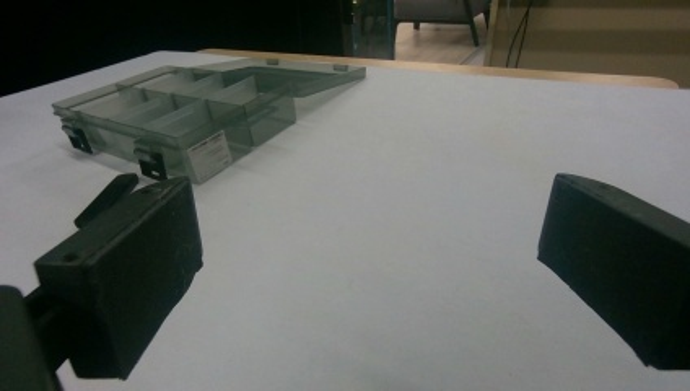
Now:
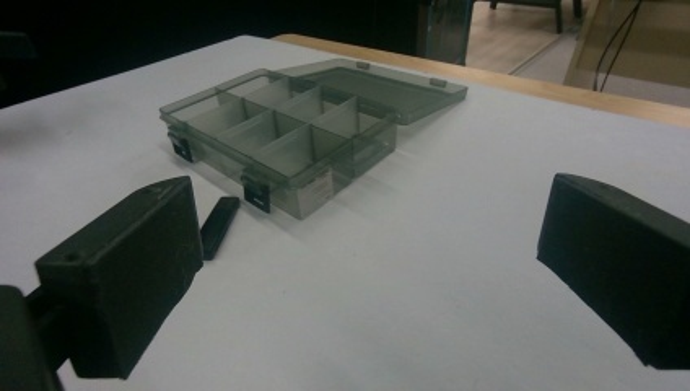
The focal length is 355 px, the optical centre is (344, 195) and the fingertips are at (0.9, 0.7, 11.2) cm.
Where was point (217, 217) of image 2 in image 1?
[112, 191]
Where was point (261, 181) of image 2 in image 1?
[153, 149]
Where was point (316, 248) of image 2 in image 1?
[211, 204]
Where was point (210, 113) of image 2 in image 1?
[108, 103]
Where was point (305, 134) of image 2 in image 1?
[202, 109]
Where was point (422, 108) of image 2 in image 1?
[319, 84]
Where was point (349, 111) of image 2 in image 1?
[248, 90]
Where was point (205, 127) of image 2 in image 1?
[100, 114]
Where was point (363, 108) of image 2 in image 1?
[265, 90]
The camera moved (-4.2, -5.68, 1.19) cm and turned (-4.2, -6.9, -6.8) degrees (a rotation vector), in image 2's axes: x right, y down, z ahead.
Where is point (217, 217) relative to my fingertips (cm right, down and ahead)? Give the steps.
In image 1: (112, 191)
Lens distortion: small
Corrected for the turn = (112, 191) rotated by (4.2, 6.9, 6.8) degrees = (171, 143)
Shift in y = 143 - 217 = -74 px
Pixels from centre = 143 - 195 = -52 px
Depth = (focal length * move down - pixels from centre * move ahead) / shift = (355 * (-5.68) - (-52) * 1.19) / (-74) = (-2016.4 - (-61.88)) / (-74) = -1954.52 / (-74) = 26.4 cm
Right of the camera = (x - centre x) * depth / focal length = (217 - 344) * 26.4 / 355 = -9.4 cm
Down from the camera = (y - centre y) * depth / focal length = (217 - 195) * 26.4 / 355 = 1.6 cm
Offset = (right, down, depth) - fingertips = (-9.4, 1.6, 26.4) - (0.9, 0.7, 11.2) = (-10.3, 0.9, 15.2) cm
Between the fingers? no
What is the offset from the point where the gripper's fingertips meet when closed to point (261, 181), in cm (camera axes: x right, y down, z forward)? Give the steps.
In image 1: (153, 149)
Lens distortion: small
Corrected for the turn = (153, 149) rotated by (4.2, 6.9, 6.8) degrees = (211, 106)
Shift in y = 106 - 181 = -75 px
Pixels from centre = 106 - 195 = -89 px
Depth = (focal length * move down - pixels from centre * move ahead) / shift = (355 * (-5.68) - (-89) * 1.19) / (-75) = (-2016.4 - (-105.91)) / (-75) = -1910.49 / (-75) = 25.5 cm
Right of the camera = (x - centre x) * depth / focal length = (261 - 344) * 25.5 / 355 = -6.0 cm
Down from the camera = (y - centre y) * depth / focal length = (181 - 195) * 25.5 / 355 = -1.0 cm
Offset = (right, down, depth) - fingertips = (-6.0, -1.0, 25.5) - (0.9, 0.7, 11.2) = (-6.9, -1.7, 14.3) cm
Between the fingers? no
